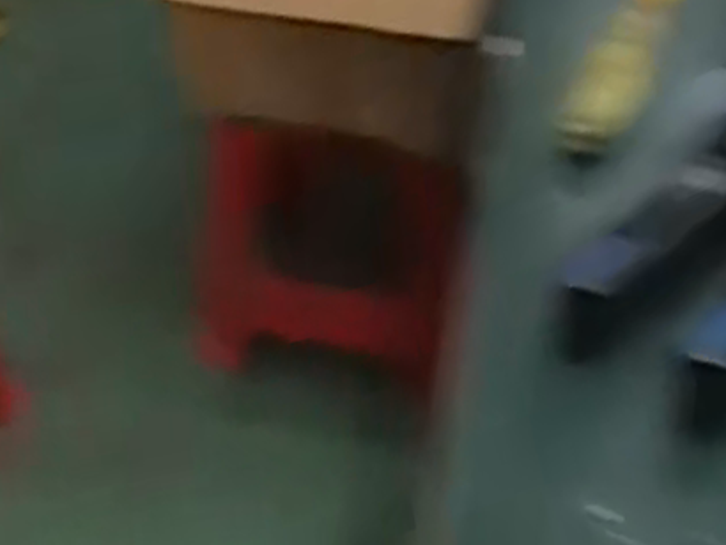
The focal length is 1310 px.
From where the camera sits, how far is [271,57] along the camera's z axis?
3.627 feet

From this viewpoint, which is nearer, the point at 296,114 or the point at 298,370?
the point at 296,114

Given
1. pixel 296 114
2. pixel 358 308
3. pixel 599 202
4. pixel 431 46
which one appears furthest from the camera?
pixel 358 308

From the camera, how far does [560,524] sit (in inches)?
19.10

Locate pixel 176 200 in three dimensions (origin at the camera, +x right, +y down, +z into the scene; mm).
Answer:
(-206, -79, 1435)

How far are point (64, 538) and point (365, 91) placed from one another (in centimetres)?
65.9

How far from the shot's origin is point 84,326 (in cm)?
153.9

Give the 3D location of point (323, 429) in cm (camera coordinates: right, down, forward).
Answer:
(-4.6, 17.7, 150.0)

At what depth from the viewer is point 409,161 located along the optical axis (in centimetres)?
115.6

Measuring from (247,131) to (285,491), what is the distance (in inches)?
17.37

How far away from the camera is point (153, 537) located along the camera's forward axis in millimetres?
1470

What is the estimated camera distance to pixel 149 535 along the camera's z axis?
1.470m

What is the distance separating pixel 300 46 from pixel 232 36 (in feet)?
0.233

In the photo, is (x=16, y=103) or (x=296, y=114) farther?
(x=16, y=103)

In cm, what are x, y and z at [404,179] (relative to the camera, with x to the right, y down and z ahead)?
(3.7, -8.3, 117.8)

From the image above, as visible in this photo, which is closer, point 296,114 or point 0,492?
point 296,114

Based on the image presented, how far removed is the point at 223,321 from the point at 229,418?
0.112 m

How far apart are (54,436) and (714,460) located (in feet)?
3.666

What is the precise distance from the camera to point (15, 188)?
1.456 m

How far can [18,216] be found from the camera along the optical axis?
1498 millimetres

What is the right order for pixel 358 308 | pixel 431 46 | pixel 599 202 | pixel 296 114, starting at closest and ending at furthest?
pixel 599 202 → pixel 431 46 → pixel 296 114 → pixel 358 308

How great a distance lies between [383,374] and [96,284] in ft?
1.178

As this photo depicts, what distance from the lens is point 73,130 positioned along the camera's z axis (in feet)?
4.770
